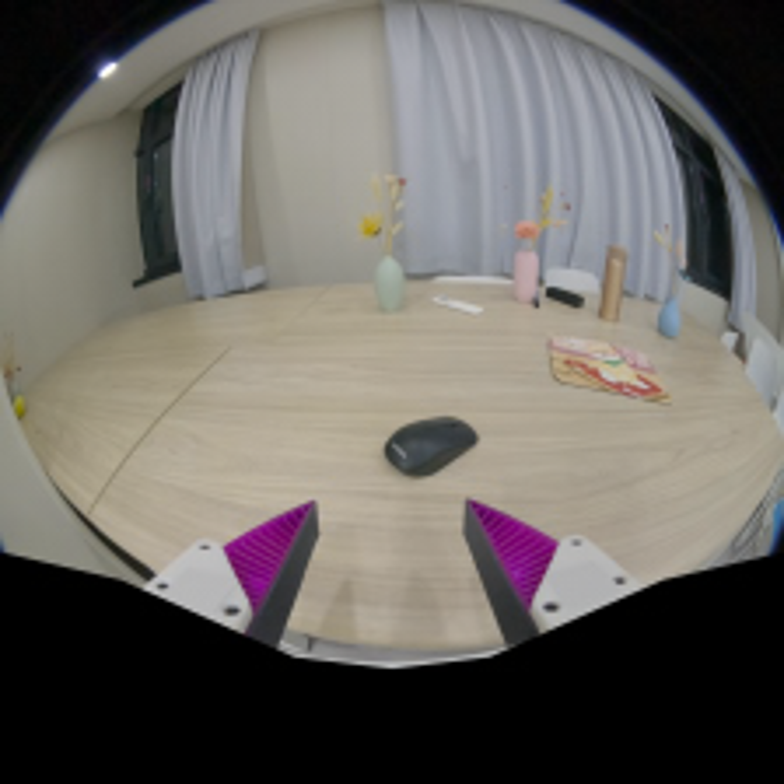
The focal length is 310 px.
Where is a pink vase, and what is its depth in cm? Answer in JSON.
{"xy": [526, 264], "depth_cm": 71.0}
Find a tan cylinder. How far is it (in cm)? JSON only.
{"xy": [617, 257], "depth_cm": 57.4}
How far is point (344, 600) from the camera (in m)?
0.197
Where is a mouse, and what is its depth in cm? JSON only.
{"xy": [421, 446], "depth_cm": 30.7}
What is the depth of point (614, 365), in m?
0.473
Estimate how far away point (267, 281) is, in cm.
140.9
